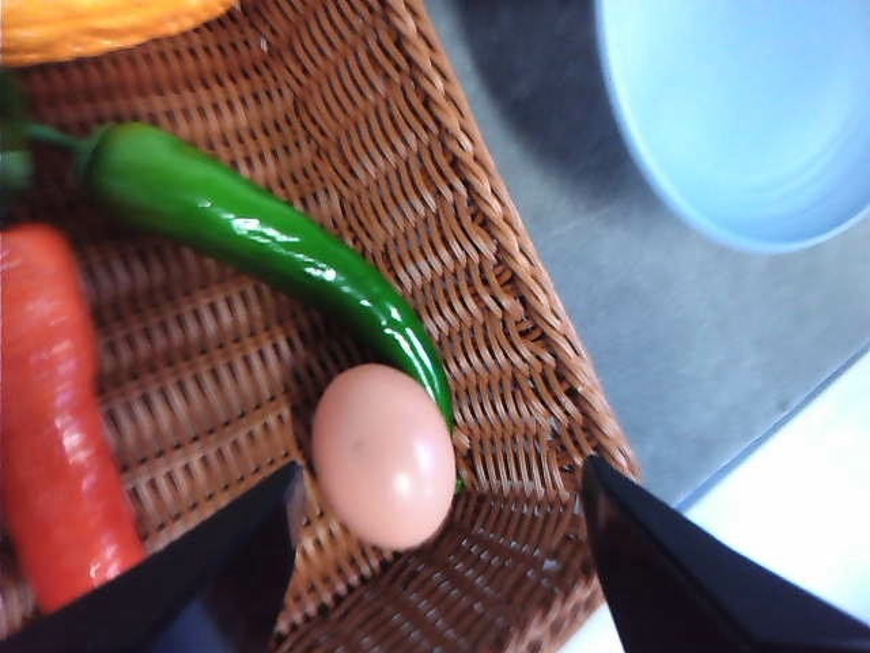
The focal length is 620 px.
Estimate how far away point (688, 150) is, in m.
0.341
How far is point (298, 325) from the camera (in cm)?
22.1
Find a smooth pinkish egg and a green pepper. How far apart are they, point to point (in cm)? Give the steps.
Smooth pinkish egg: at (384, 457), depth: about 18.4 cm
Green pepper: at (272, 238), depth: about 19.2 cm
Gap across the image: about 7.5 cm
Depth gap = 19.2 - 18.4 = 0.8 cm
Total distance = sqrt(gap across the image^2 + depth gap^2) = sqrt(7.5^2 + 0.8^2) = 7.5 cm
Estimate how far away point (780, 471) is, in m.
0.339
